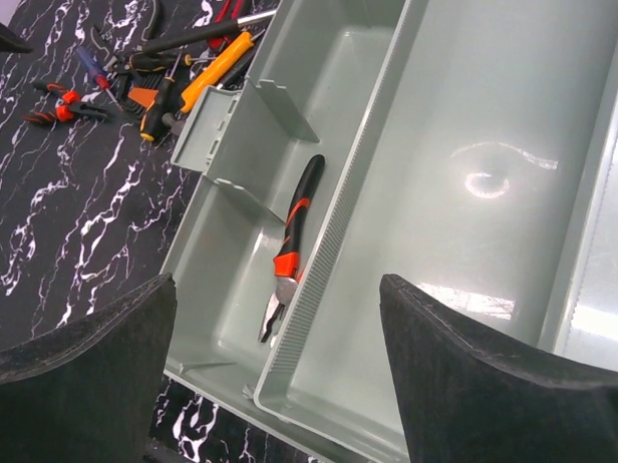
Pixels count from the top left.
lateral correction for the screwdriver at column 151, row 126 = Left
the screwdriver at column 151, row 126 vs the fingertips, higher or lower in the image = Higher
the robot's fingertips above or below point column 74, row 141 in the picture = Below
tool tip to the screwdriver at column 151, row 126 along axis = 365mm
